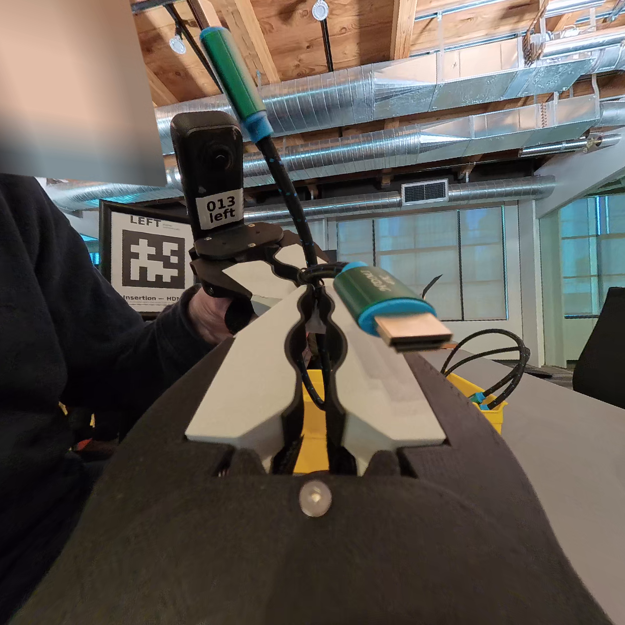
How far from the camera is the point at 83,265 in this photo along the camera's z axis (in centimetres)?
34.1

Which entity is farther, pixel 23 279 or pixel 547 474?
pixel 547 474

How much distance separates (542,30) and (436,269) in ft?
10.709

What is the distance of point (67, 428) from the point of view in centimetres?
31.5

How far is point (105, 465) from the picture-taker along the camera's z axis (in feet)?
1.206

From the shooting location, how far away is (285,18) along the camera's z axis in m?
2.331

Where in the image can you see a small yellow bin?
(495,417)

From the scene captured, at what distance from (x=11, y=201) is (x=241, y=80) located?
348 millimetres

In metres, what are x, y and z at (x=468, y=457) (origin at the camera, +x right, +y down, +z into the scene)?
(0.035, 0.033, 0.060)

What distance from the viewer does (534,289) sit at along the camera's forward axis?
4.307 metres

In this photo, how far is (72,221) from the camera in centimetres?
439.0

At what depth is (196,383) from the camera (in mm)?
77

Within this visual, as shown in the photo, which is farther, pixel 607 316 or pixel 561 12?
pixel 561 12

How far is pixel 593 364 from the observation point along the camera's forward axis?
0.988 m

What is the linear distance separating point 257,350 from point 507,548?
0.073 metres

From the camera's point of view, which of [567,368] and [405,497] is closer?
[405,497]

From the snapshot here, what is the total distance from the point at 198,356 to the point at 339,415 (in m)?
0.258

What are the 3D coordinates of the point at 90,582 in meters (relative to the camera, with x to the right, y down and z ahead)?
(-0.033, 0.040, 0.040)
